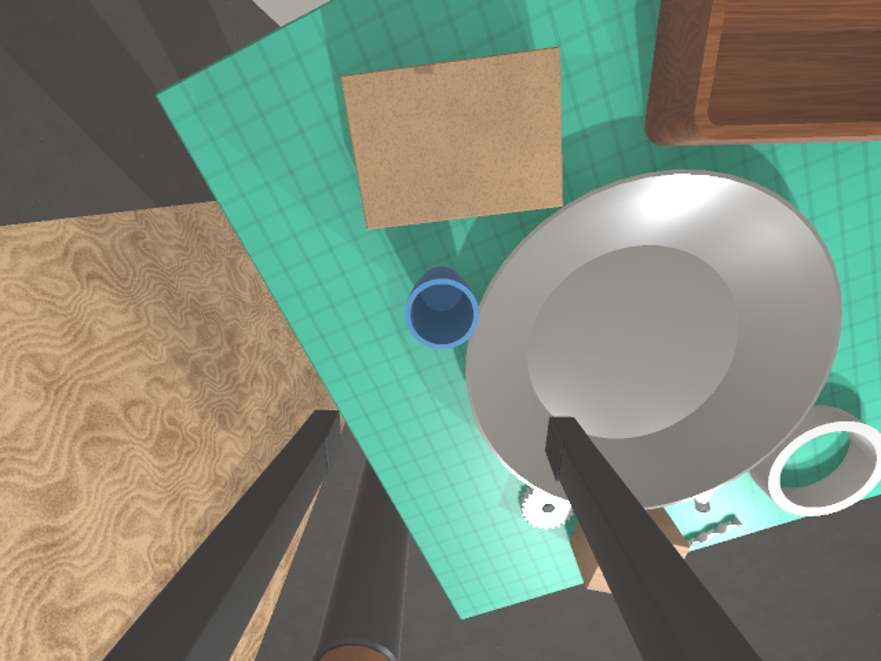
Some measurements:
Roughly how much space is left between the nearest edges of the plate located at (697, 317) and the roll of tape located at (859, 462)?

1.8 cm

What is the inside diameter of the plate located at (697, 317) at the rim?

25.8 cm

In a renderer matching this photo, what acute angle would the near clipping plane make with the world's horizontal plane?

20°

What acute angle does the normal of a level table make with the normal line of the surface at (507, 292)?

32°

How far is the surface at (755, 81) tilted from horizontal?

0°

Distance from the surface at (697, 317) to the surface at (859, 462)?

20.3 cm

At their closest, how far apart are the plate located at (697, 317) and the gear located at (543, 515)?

2.3 cm

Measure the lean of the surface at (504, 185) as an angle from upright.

90°

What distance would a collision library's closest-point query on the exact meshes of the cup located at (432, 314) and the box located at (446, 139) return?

3.2 cm

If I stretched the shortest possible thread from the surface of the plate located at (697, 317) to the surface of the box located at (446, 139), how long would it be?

0.4 cm

